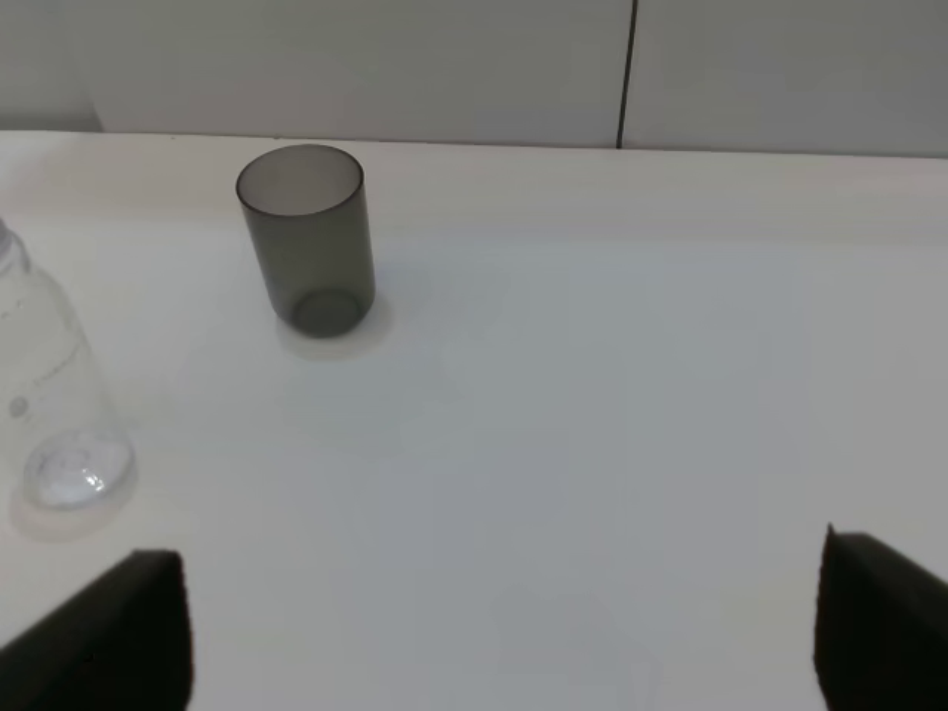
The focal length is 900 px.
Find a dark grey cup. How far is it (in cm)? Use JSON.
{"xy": [308, 237], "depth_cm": 46.2}
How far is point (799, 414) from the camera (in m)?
0.481
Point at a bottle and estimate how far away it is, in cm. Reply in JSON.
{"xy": [54, 400], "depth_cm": 40.4}
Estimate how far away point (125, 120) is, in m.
0.668
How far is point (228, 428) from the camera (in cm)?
47.3
